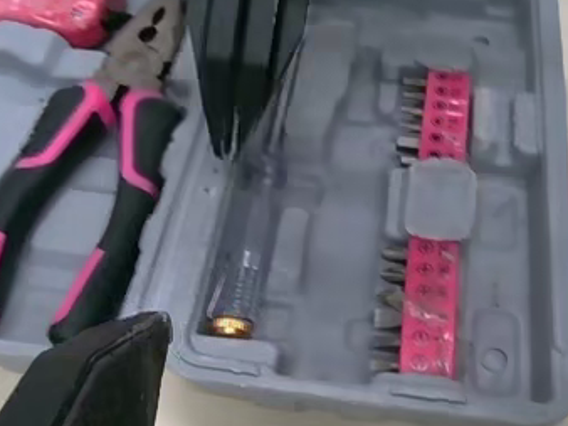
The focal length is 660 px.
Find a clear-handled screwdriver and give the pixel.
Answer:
(251, 258)

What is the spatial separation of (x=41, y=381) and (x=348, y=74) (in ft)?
0.63

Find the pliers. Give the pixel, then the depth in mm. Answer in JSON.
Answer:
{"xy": [130, 204], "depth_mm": 215}

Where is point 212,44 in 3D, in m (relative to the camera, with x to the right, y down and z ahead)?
(-0.019, -0.046, 0.190)

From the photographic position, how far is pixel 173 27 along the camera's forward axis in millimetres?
263

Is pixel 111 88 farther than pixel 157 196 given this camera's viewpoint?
Yes

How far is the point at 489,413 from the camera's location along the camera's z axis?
0.536ft

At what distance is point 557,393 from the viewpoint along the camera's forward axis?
16.6 cm

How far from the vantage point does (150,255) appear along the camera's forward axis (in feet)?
0.65

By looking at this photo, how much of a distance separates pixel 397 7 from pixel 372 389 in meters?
0.18

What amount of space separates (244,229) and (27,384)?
14.0 centimetres

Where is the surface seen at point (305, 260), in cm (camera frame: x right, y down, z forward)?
(0.7, 1.5, 20.9)

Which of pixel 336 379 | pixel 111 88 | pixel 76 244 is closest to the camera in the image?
pixel 336 379

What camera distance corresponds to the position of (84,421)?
70 mm

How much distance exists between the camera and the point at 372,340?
195 mm

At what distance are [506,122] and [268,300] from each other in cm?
10.8

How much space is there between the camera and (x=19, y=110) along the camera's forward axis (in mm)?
243

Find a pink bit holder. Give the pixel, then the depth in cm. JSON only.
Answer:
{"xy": [431, 305], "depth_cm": 18.7}

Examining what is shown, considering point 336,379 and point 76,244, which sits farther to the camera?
point 76,244

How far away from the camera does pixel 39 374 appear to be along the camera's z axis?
0.244 ft
